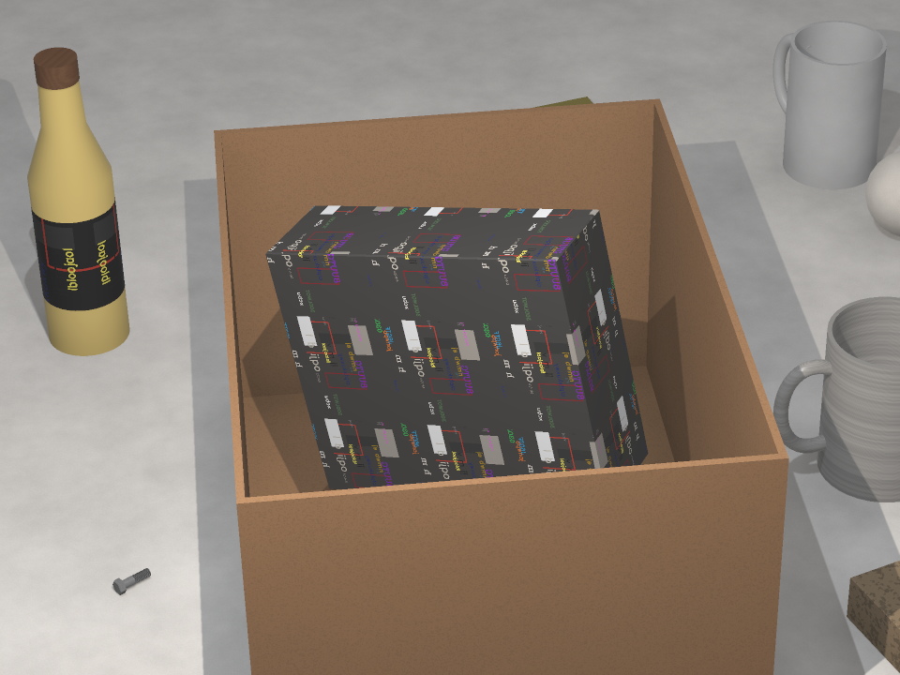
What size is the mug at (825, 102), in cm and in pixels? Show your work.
Physical size ≈ 13.3 cm
Edges: (818, 187), (832, 21)
Apparent size = sqrt((832 - 818)^2 + (187 - 21)^2) = 167 px
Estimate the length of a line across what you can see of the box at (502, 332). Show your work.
Physical size ≈ 19.9 cm
Edges: (291, 350), (622, 323)
Apparent size = sqrt((622 - 291)^2 + (350 - 323)^2) = 332 px
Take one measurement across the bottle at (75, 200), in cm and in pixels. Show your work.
Physical size ≈ 5.9 cm
Edges: (30, 206), (114, 196)
Apparent size = sqrt((114 - 30)^2 + (206 - 196)^2) = 85 px
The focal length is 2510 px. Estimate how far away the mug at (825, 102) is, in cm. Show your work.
Distance = focal length * physical size / apparent size = 2510 * 13.3 / 167 = 199.9 cm
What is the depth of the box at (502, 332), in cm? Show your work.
Distance = focal length * physical size / apparent size = 2510 * 19.9 / 332 = 150.4 cm
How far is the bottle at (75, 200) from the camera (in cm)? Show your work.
Distance = focal length * physical size / apparent size = 2510 * 5.9 / 85 = 174.2 cm
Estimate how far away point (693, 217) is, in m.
1.575
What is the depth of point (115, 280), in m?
1.823
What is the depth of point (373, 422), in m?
1.494
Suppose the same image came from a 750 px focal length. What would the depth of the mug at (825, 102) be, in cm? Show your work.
Distance = focal length * physical size / apparent size = 750 * 13.3 / 167 = 59.7 cm
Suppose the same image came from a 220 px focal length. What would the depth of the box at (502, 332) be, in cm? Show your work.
Distance = focal length * physical size / apparent size = 220 * 19.9 / 332 = 13.2 cm
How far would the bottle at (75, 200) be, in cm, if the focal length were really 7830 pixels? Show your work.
Distance = focal length * physical size / apparent size = 7830 * 5.9 / 85 = 543.5 cm
